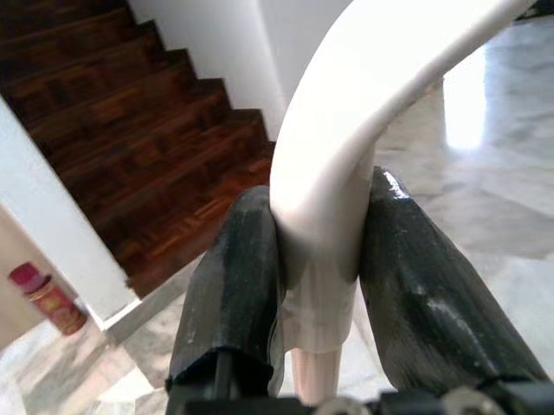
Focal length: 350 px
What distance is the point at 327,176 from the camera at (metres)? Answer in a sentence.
Along the camera's viewing axis, the point at 327,176 is 0.063 metres out.
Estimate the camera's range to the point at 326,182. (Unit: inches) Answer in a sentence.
The distance between the lens and the point at 326,182 is 2.5 inches.
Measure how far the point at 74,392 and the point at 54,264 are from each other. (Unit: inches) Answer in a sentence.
The direct distance between the point at 74,392 and the point at 54,264 works out to 15.6 inches.
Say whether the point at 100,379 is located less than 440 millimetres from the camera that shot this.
no
